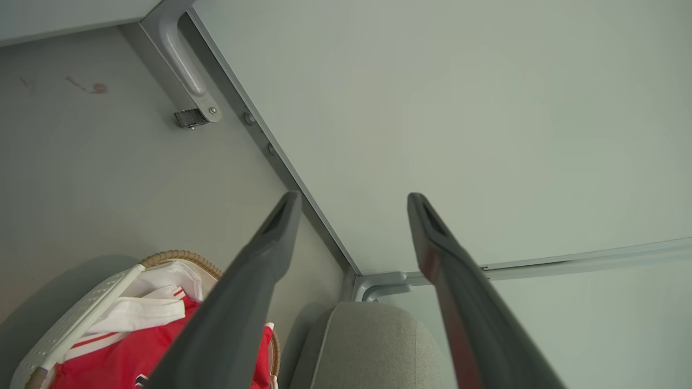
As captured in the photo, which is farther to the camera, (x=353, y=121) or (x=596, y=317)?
(x=596, y=317)

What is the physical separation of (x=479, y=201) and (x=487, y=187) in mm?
47

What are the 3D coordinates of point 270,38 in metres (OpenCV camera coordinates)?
(-0.157, -0.304, 0.533)

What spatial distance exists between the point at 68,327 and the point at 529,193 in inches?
32.04

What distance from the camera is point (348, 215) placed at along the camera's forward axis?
2.613 ft

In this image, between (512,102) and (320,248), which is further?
(320,248)

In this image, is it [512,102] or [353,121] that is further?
[353,121]

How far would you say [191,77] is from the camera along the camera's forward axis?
48.6 cm

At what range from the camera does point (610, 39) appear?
1.335ft

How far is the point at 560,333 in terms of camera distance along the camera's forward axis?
93.2cm

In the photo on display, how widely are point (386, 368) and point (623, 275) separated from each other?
2.471ft

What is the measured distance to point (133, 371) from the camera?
0.917ft

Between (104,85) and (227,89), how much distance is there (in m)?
0.284

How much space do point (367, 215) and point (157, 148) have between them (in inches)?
21.11

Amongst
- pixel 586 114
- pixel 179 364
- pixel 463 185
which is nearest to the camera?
pixel 179 364

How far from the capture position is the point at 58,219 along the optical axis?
340 mm

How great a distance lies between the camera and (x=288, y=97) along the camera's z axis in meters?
0.606

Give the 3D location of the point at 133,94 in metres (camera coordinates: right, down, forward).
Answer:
(-0.389, -0.168, 0.466)

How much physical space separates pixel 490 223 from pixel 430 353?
0.361 metres

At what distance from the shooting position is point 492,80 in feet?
1.618

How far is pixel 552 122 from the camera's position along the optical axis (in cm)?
51.1

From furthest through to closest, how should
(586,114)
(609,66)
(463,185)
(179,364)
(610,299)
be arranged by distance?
(610,299) > (463,185) > (586,114) > (609,66) > (179,364)

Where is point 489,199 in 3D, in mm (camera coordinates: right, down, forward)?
(358, 33, 659)
